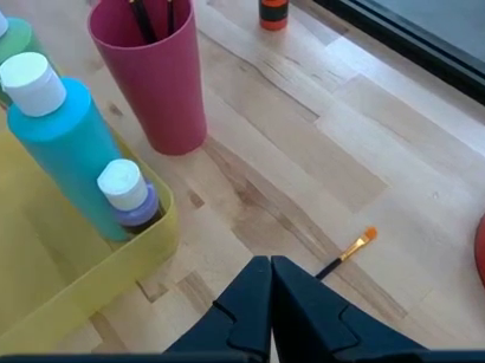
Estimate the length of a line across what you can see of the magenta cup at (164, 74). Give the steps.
True size ~ 6.6 cm
Edges: (115, 81), (201, 70)
Size in pixels = sqrt((201 - 115)**2 + (81 - 70)**2) = 87 px
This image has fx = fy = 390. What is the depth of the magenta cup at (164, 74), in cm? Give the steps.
Depth = focal length * true size / size in pixels = 390 * 6.6 / 87 = 29.6 cm
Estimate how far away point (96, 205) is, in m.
0.264
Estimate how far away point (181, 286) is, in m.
0.306
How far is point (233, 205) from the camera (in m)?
0.339
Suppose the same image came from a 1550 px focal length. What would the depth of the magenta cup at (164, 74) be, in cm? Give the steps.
Depth = focal length * true size / size in pixels = 1550 * 6.6 / 87 = 117.6 cm
